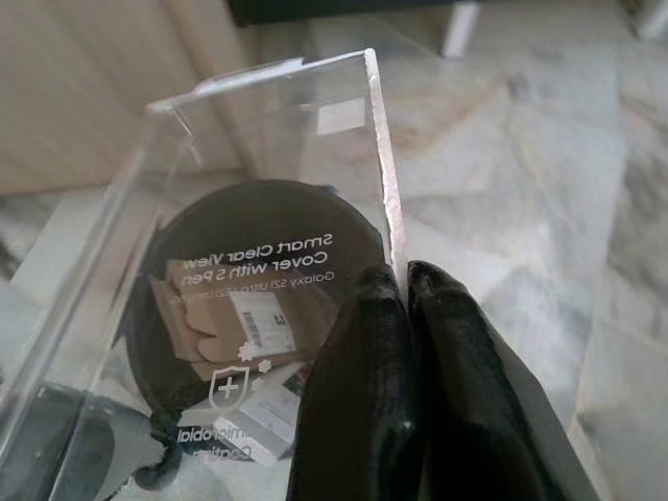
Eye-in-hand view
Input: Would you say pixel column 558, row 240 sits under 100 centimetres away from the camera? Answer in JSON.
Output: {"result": true}
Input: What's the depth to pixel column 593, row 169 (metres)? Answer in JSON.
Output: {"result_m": 0.784}
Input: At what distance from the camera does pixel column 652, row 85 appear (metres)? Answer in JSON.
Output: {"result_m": 0.816}
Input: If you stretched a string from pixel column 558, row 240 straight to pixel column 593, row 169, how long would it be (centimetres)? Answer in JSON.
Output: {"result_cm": 16.1}
